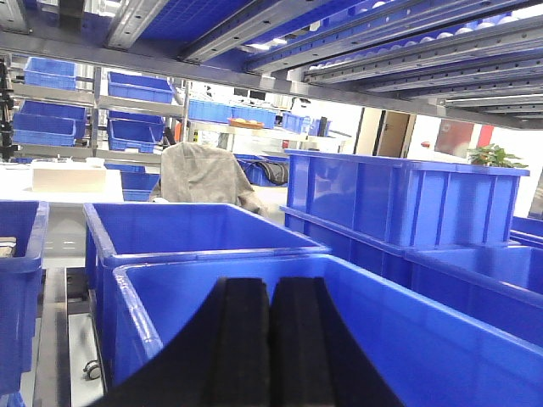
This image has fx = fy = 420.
Assess if the point at column 478, row 313 is at a larger distance from the camera than the blue bin at column 424, row 338. Reply YES or NO. YES.
camera distance: the point at column 255, row 367 less than the point at column 248, row 282? Reply YES or NO. YES.
how far away is the point at column 451, row 238 from the camera in this shot
Reply in plain English. Roughly 32.4in.
So how far away from us is the point at column 393, row 102 in this picture? Reply in plain English. It's 47.3in away.
What distance is the point at column 198, row 300 from the camera at? Reply in plain English. Estimated at 22.7in.
Please report the distance between the lens and the point at column 134, row 275. Reply in plain English. Maybe 20.7in.
